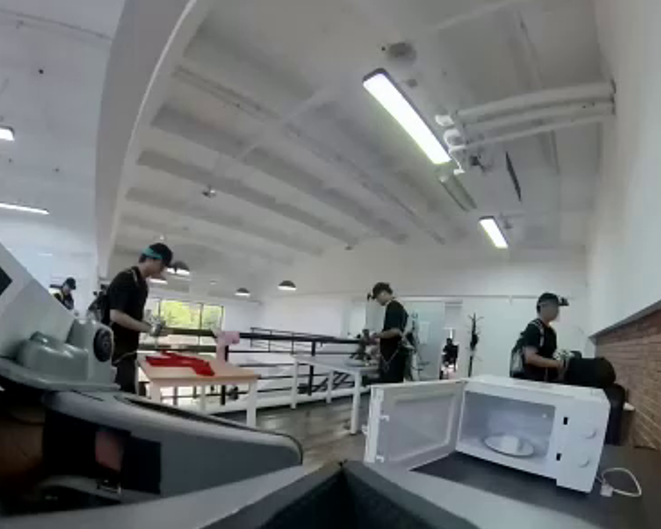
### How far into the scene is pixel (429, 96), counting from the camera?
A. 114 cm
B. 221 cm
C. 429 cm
B

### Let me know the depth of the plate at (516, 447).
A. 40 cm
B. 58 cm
B

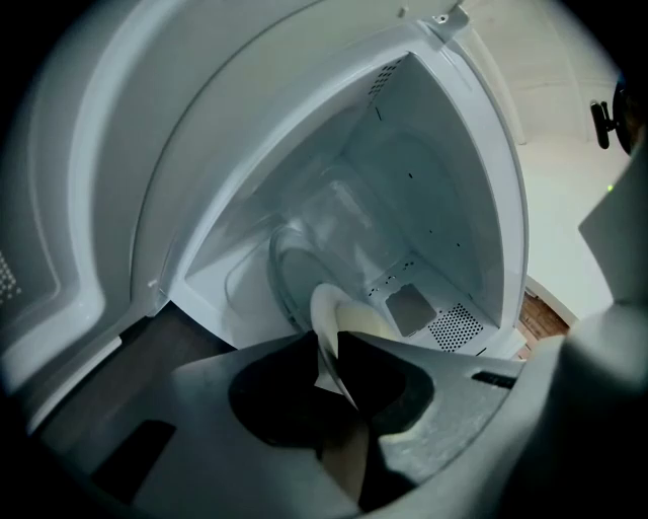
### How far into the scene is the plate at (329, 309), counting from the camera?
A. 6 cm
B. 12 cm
B

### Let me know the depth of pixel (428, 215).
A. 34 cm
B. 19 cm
B

